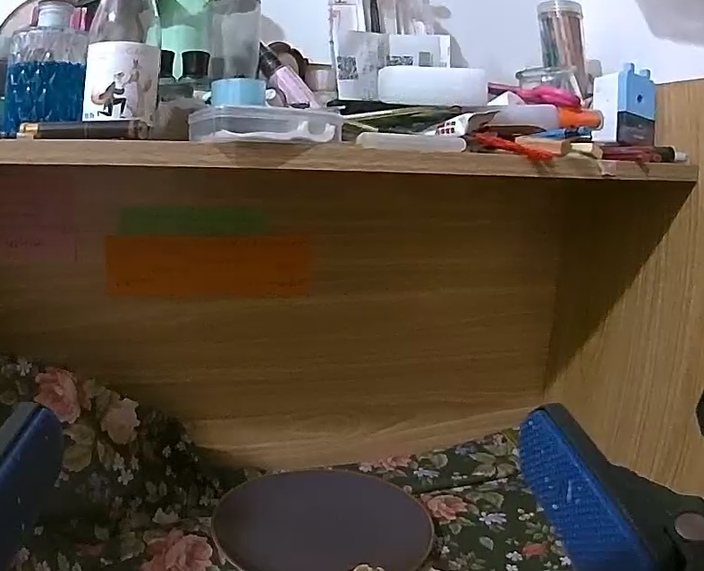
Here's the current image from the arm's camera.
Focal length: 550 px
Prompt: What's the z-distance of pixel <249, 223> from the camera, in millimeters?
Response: Maybe 530 millimeters.

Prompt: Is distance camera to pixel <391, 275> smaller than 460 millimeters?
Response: No

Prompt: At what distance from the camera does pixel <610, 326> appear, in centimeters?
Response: 55.8 centimeters.

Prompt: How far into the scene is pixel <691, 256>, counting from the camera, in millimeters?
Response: The depth is 447 millimeters.

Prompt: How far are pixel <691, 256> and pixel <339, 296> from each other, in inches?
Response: About 14.1 inches apart.

